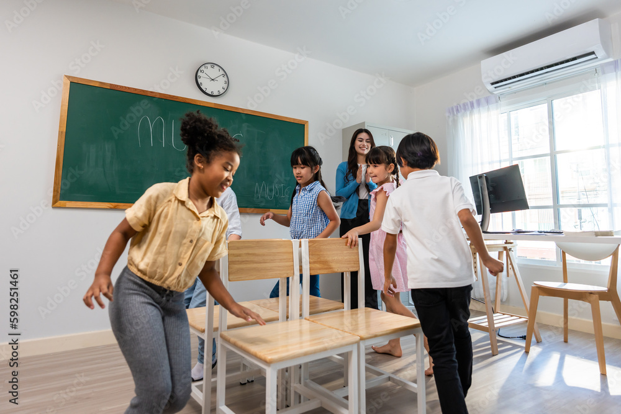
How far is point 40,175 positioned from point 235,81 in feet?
5.74

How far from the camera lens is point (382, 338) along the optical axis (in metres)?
1.41

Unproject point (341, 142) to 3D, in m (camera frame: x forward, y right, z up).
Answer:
(4.05, 0.36, 0.73)

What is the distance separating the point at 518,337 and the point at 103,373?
2.99 m

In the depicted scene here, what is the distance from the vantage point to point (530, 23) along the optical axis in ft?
10.5

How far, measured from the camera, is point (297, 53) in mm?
3719

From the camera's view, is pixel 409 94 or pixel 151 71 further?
pixel 409 94

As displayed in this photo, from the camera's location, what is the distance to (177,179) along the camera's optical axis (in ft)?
9.89

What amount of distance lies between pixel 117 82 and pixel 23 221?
122 centimetres

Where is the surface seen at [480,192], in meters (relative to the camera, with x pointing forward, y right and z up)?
(3.13, 1.50, 0.13)

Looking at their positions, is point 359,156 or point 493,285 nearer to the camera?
point 359,156

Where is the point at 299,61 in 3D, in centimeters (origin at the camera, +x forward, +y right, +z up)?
(377, -11, 154)

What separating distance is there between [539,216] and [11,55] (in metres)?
4.63

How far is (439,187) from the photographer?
1.45 metres

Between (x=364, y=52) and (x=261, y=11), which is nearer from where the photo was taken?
(x=261, y=11)

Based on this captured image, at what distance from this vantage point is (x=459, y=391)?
131 cm

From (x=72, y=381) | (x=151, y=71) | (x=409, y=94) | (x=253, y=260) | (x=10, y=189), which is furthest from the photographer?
(x=409, y=94)

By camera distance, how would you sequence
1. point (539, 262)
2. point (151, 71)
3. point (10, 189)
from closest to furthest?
point (10, 189), point (151, 71), point (539, 262)

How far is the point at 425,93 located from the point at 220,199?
3512 mm

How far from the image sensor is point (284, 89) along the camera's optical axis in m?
3.64

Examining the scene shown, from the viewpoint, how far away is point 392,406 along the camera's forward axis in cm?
173

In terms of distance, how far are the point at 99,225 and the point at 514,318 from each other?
3341 millimetres

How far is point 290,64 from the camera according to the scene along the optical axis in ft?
12.2
